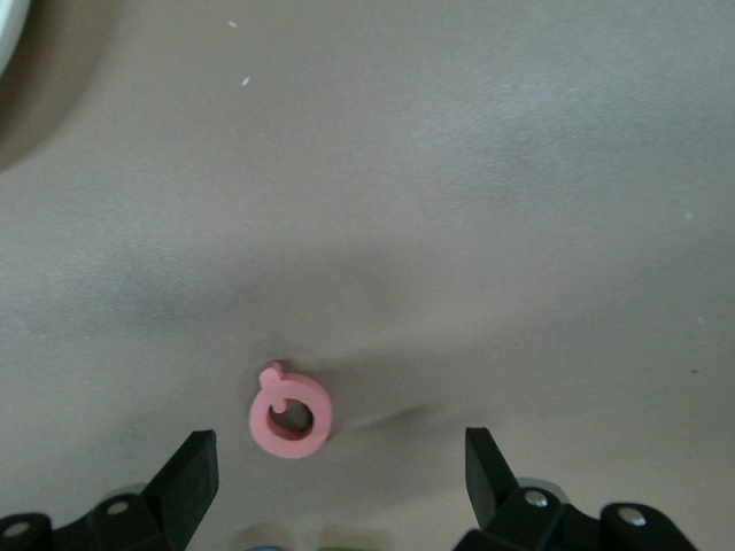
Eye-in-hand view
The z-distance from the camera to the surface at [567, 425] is 18.3 cm.
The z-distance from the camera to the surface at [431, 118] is 16.5 cm.
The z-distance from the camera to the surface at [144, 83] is 16.3 cm.
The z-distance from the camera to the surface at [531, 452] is 18.4 cm.
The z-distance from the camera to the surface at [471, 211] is 17.0 cm.
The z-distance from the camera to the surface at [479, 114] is 16.5 cm.
